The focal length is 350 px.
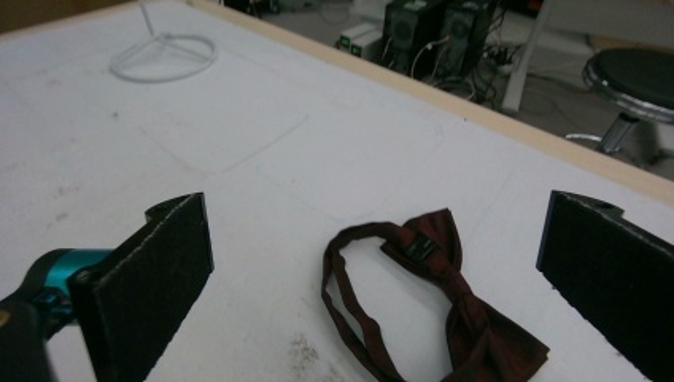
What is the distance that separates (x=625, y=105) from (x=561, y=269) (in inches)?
38.50

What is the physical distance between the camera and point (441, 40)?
5.215 ft

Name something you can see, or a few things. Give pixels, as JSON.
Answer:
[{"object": "bow tie", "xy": [433, 307]}]

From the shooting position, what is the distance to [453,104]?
0.429m

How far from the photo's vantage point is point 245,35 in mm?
521

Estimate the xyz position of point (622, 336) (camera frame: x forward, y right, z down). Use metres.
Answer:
(0.070, 0.059, 0.030)

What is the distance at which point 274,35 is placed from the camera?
1.855 ft

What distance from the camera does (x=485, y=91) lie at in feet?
5.421

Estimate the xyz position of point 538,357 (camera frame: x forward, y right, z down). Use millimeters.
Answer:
(191, 113, 93)

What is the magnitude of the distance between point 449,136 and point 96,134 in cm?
35.9

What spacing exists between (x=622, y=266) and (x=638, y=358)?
1.8 cm

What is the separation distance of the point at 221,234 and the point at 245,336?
8.3cm

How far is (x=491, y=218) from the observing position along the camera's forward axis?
10.85 inches

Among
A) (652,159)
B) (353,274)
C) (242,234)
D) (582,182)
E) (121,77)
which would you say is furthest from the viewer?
(652,159)

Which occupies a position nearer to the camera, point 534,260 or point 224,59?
point 534,260

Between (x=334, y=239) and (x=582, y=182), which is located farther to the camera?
(x=582, y=182)

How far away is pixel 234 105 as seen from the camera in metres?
0.387

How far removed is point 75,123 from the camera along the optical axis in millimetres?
362
